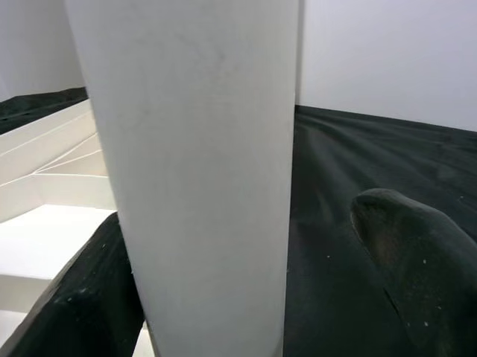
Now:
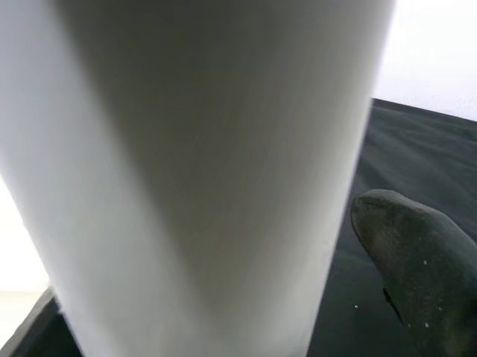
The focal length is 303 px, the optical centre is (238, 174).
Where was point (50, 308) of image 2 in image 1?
on the gripper
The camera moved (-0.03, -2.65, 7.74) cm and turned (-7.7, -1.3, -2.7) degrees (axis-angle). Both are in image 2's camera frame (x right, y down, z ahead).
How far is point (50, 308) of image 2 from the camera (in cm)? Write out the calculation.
Same point in image 1: it moves with the camera, so can't triangulate
Depth ~ 7.3 cm
